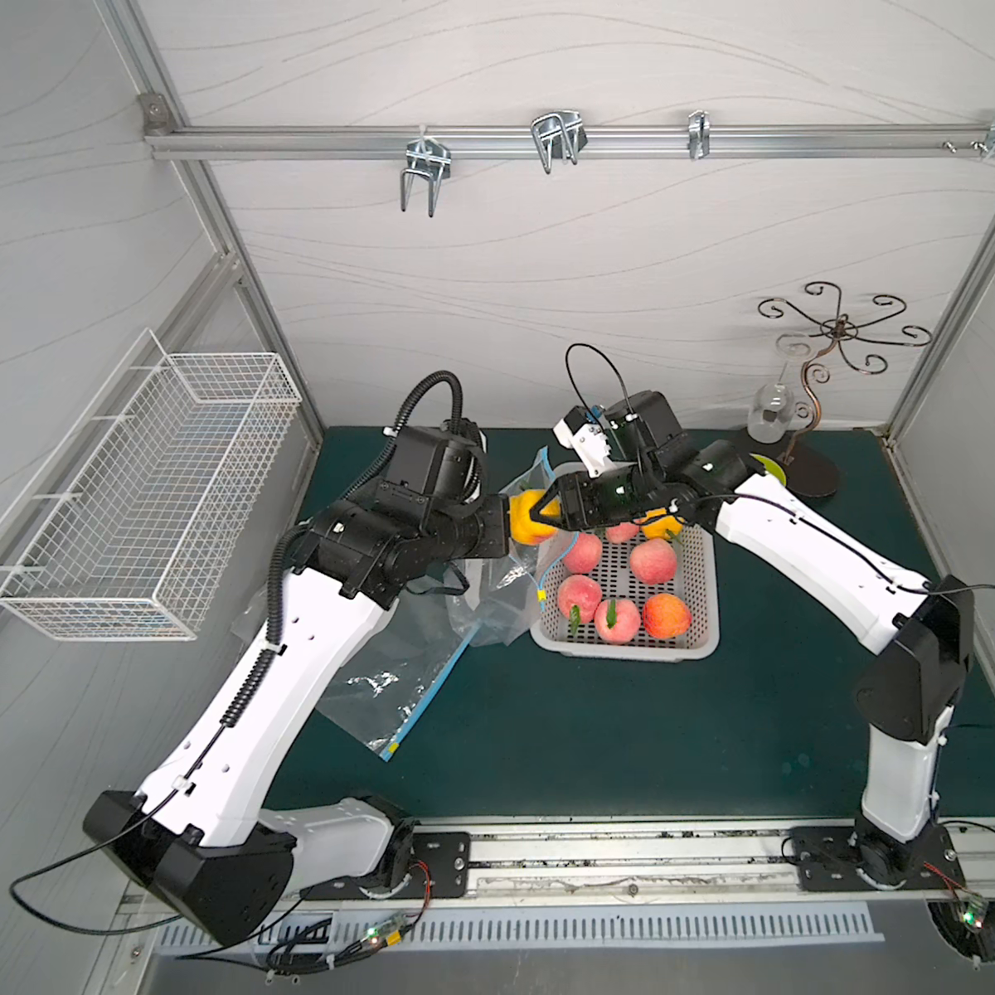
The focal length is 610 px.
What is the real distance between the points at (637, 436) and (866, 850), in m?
0.519
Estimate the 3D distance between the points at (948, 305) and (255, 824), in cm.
119.5
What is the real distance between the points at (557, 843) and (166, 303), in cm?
89.2
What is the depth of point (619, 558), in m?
1.035
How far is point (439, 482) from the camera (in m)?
0.527
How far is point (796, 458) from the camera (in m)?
1.168
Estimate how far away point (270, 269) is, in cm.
98.8
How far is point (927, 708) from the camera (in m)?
0.489
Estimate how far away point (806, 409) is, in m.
1.067
